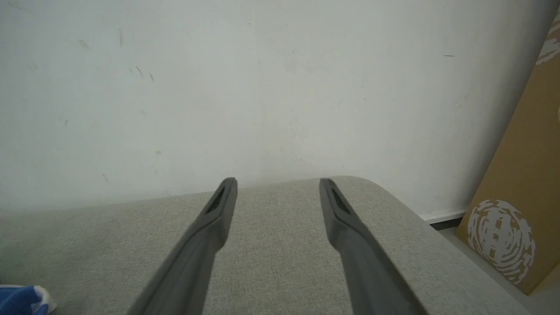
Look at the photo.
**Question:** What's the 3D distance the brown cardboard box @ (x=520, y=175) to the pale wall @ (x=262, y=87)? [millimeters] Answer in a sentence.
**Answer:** Measured point to point, the brown cardboard box @ (x=520, y=175) and the pale wall @ (x=262, y=87) are 735 millimeters apart.

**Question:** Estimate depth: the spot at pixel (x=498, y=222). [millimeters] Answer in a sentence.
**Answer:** From the viewpoint of this photo, the spot at pixel (x=498, y=222) is 618 millimeters away.

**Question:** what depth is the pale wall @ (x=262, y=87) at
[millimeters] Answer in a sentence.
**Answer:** The distance between the lens and the pale wall @ (x=262, y=87) is 445 millimeters.

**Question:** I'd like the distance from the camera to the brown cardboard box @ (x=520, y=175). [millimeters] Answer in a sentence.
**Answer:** The distance between the lens and the brown cardboard box @ (x=520, y=175) is 560 millimeters.

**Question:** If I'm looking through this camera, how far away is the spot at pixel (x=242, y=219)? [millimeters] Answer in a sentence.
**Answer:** From the viewpoint of this photo, the spot at pixel (x=242, y=219) is 316 millimeters away.

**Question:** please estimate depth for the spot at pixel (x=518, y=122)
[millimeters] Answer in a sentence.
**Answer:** The depth of the spot at pixel (x=518, y=122) is 558 millimeters.

